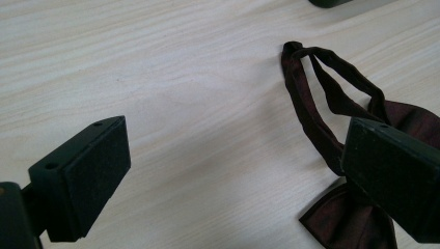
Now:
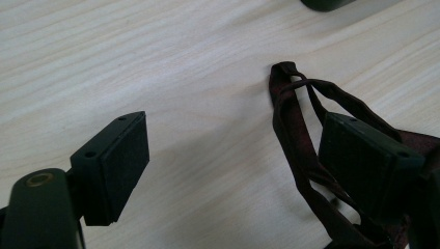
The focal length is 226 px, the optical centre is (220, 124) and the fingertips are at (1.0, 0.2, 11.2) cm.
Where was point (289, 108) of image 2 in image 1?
[297, 75]
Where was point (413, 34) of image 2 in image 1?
[394, 30]
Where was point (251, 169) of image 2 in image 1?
[264, 124]
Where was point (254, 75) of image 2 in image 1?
[269, 51]
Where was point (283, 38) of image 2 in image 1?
[293, 25]
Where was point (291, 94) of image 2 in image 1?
[298, 65]
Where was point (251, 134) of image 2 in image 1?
[266, 96]
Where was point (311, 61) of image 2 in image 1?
[315, 44]
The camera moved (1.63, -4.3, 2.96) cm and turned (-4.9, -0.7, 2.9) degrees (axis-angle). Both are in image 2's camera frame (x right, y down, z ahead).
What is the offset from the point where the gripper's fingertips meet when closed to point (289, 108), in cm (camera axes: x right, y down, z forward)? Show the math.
Same point in image 1: (297, 75)
Lens distortion: small
Corrected for the turn = (297, 75) rotated by (4.9, 0.7, -2.9) degrees = (299, 50)
Disparity in y = 50 − 108 = -58 px
Pixels from centre = 50 − 124 = -74 px
Depth = (focal length × move down − pixels from centre × move ahead) / disparity = (226 × (-4.3) − (-74) × 2.96) / (-58) = (-971.8 − (-219.04)) / (-58) = -752.76 / (-58) = 13.0 cm
Right of the camera = (x − centre x) × depth / focal length = (289 − 220) × 13.0 / 226 = 4.0 cm
Down from the camera = (y − centre y) × depth / focal length = (108 − 124) × 13.0 / 226 = -0.9 cm
Offset = (right, down, depth) − fingertips = (4.0, -0.9, 13.0) − (1.0, 0.2, 11.2) = (3.0, -1.1, 1.8) cm
Between the fingers? no
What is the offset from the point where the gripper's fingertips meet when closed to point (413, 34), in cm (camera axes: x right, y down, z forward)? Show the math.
Same point in image 1: (394, 30)
Lens distortion: small
Corrected for the turn = (394, 30) rotated by (4.9, 0.7, -2.9) degrees = (400, -4)
Disparity in y = -4 − 34 = -38 px
Pixels from centre = -4 − 124 = -128 px
Depth = (focal length × move down − pixels from centre × move ahead) / disparity = (226 × (-4.3) − (-128) × 2.96) / (-38) = (-971.8 − (-378.88)) / (-38) = -592.92 / (-38) = 15.6 cm
Right of the camera ≈ 13.5 cm
Down from the camera ≈ -6.3 cm
Offset = (right, down, depth) − fingertips = (13.5, -6.3, 15.6) − (1.0, 0.2, 11.2) = (12.5, -6.5, 4.4) cm
Between the fingers? no
